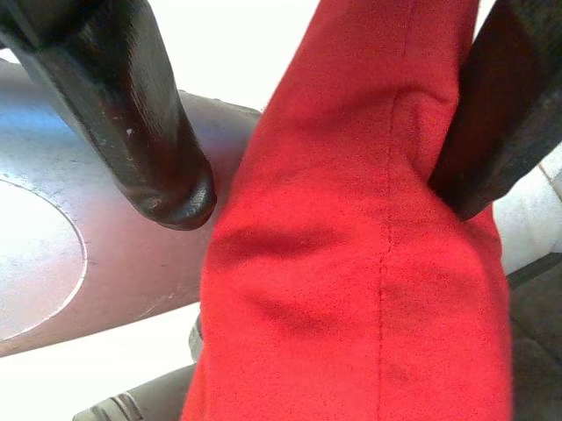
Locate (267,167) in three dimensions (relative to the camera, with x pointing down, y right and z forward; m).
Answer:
(-0.012, -0.004, 0.084)

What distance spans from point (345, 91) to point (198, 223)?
0.156 feet

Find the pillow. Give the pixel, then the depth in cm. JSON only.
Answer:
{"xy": [351, 264], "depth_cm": 7.3}

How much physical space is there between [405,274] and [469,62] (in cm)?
4.4

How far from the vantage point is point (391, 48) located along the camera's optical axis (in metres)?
0.078

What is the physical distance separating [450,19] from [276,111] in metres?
0.044

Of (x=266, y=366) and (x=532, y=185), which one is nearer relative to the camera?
(x=266, y=366)

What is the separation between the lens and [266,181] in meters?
0.083

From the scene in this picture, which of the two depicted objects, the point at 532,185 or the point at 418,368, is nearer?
the point at 418,368

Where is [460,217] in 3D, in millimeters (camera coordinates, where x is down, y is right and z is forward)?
(0, 39, 75)

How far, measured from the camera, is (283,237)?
7.8 centimetres

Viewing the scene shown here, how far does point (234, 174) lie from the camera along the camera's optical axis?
0.093 meters

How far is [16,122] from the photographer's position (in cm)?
8.5

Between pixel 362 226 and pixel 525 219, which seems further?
pixel 525 219

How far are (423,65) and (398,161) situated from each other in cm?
2.2

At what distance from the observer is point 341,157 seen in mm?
77

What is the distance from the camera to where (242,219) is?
0.275 ft

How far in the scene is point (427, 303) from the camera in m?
0.070
